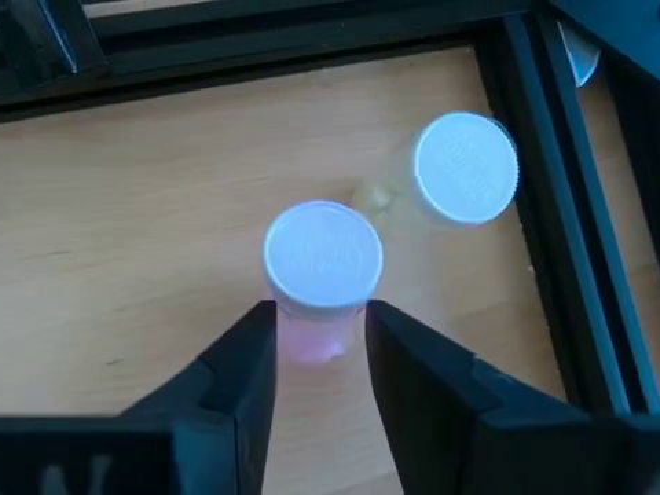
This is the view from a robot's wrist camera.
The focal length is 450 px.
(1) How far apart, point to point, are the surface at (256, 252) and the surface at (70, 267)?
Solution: 6.3 cm.
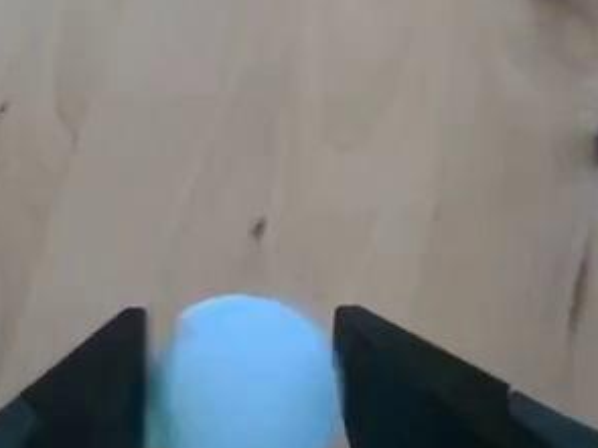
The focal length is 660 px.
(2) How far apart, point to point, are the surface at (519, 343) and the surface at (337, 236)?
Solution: 5.4 cm.
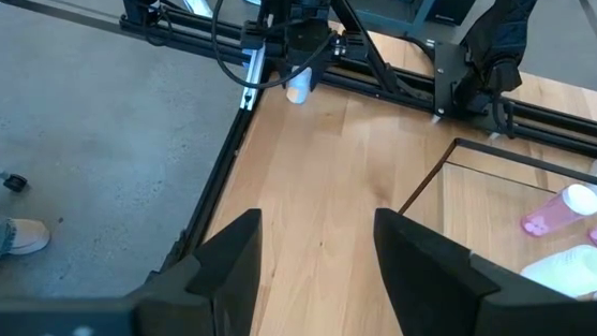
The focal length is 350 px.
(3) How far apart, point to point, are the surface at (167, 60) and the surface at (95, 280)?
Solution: 105.5 cm.
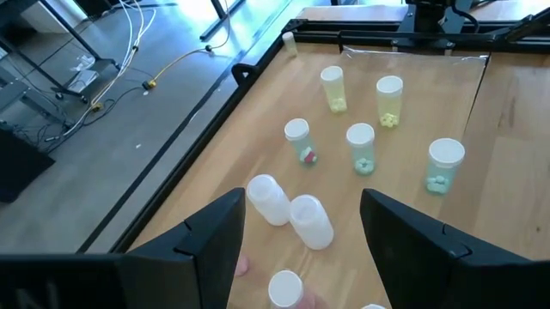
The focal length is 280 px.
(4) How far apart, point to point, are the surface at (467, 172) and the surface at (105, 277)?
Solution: 49.6 cm.
